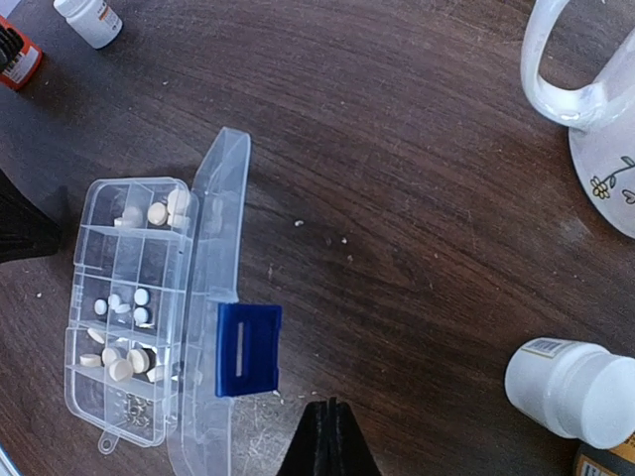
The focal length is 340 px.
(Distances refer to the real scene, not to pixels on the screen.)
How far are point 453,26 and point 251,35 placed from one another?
123 millimetres

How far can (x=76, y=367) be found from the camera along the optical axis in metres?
0.132

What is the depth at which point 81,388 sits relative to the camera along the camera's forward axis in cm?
13.7

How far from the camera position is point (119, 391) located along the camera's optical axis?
13.8cm

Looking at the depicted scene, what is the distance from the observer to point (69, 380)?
13.2cm

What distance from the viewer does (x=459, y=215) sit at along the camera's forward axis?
14.0cm

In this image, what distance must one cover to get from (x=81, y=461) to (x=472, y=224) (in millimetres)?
257

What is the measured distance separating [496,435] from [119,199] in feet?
0.742

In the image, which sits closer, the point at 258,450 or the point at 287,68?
the point at 258,450

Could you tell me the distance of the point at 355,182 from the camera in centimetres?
14.9

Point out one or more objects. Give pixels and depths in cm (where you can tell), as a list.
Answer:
- orange bottle (15,58)
- blue latch (248,348): 8.4 cm

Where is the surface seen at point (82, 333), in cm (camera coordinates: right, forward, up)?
(-13.7, 15.3, -5.6)

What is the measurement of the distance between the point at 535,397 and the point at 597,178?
97mm

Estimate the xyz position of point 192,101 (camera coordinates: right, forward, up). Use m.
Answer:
(-0.075, 0.174, 0.077)

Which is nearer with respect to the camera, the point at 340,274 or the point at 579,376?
the point at 579,376

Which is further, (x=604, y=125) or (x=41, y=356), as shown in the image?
(x=41, y=356)

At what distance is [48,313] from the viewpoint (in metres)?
0.160

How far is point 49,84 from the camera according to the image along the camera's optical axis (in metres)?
0.212
